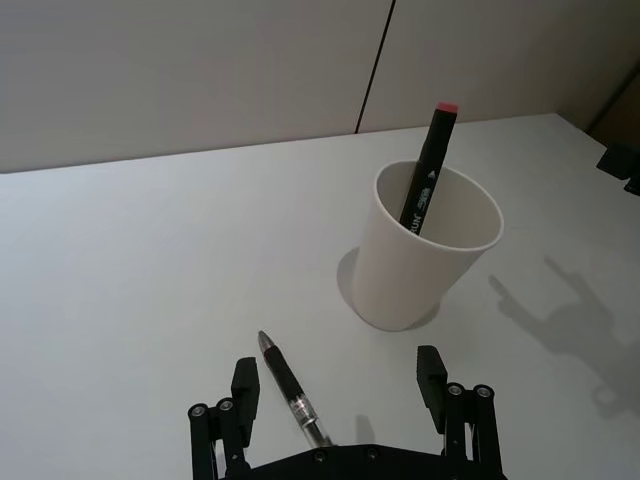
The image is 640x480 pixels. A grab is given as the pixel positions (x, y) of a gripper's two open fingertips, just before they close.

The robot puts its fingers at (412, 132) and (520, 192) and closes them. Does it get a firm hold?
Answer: Yes

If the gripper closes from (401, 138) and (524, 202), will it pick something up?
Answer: Yes

